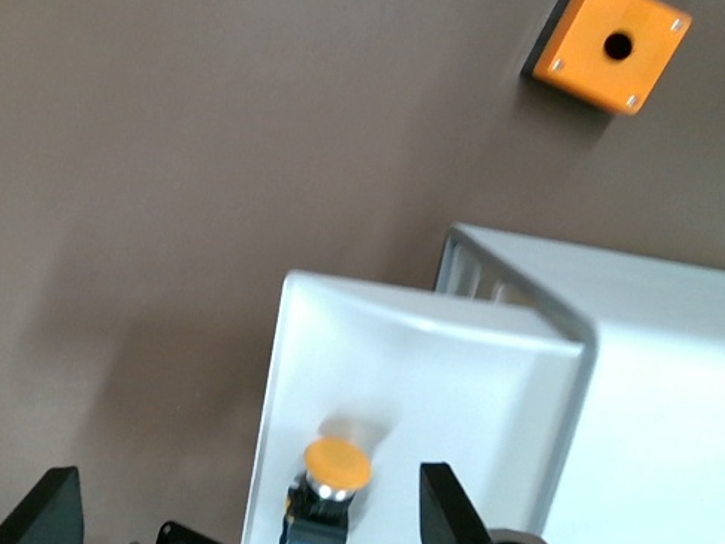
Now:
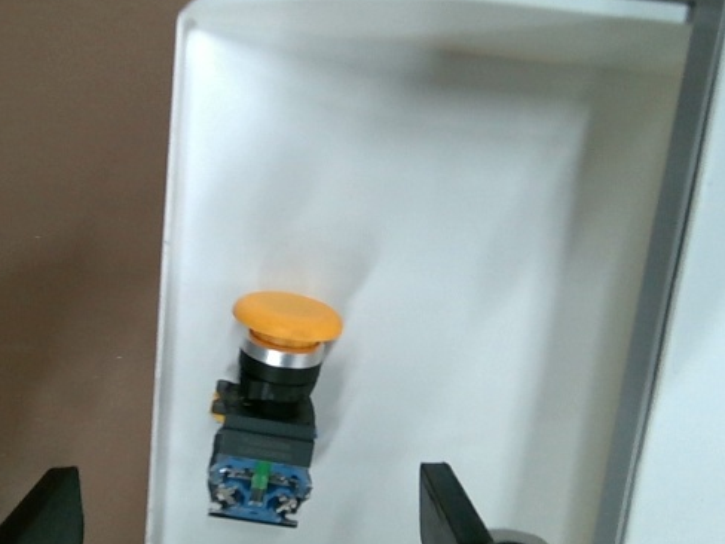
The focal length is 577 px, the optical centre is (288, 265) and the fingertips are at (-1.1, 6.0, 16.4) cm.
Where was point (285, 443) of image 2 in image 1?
[329, 537]
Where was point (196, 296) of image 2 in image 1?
[280, 436]
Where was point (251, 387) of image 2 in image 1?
[312, 507]
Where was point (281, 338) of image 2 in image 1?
[330, 480]
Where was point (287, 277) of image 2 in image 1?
[336, 434]
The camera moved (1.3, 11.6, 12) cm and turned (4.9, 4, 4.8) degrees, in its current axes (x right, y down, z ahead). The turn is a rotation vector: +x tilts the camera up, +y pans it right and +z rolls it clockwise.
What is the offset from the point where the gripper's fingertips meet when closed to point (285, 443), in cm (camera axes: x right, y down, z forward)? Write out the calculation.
Same point in image 1: (329, 537)
Lens distortion: small
Without the rotation = (329, 537) rotated by (-4.9, -4, -4.8) degrees = (315, 596)
Disparity in y = 596 − 443 = 153 px
Pixels from centre = 596 − 265 = 331 px
Depth = (focal length × move down − pixels from centre × move ahead) / disparity = (577 × 11.6 − 331 × 12) / 153 = (6693.2 − 3972) / 153 = 2721.2 / 153 = 17.8 cm
Right of the camera = (x − centre x) × depth / focal length = (285 − 288) × 17.8 / 577 = -0.1 cm
Down from the camera = (y − centre y) × depth / focal length = (443 − 265) × 17.8 / 577 = 5.5 cm
From the fingertips = (right, down, depth) − fingertips = (-0.1, 5.5, 17.8) − (-1.1, 6.0, 16.4) = (1.0, -0.5, 1.4) cm
Between the fingers? maybe
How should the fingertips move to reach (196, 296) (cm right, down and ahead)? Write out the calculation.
Same point in image 1: (280, 436)
Lens distortion: small
Without the rotation = (280, 436) rotated by (-4.9, -4, -4.8) degrees = (256, 493)
Disparity in y = 493 − 296 = 197 px
Pixels from centre = 493 − 265 = 228 px
Depth = (focal length × move down − pixels from centre × move ahead) / disparity = (577 × 11.6 − 228 × 12) / 197 = (6693.2 − 2736) / 197 = 3957.2 / 197 = 20.1 cm
Right of the camera = (x − centre x) × depth / focal length = (196 − 288) × 20.1 / 577 = -3.2 cm
Down from the camera = (y − centre y) × depth / focal length = (296 − 265) × 20.1 / 577 = 1.1 cm
From the fingertips = (right, down, depth) − fingertips = (-3.2, 1.1, 20.1) − (-1.1, 6.0, 16.4) = (-2.1, -4.9, 3.7) cm
Between the fingers? no
